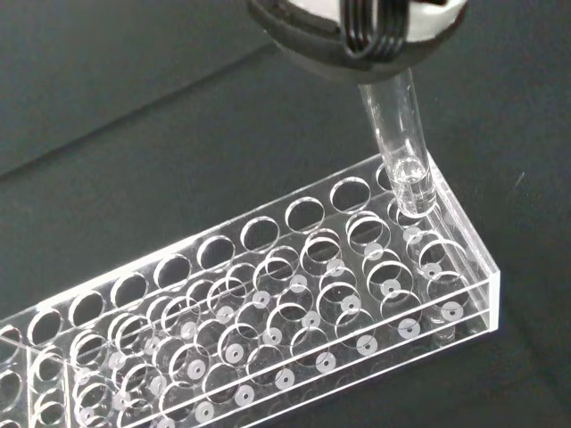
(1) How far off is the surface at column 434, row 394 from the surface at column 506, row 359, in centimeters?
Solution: 3.9
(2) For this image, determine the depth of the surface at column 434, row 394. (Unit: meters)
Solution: 0.271
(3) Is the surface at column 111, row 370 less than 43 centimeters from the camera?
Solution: Yep
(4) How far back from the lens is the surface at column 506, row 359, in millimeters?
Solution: 268
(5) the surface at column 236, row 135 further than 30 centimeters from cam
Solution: Yep
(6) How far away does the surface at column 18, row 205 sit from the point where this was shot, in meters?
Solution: 0.436
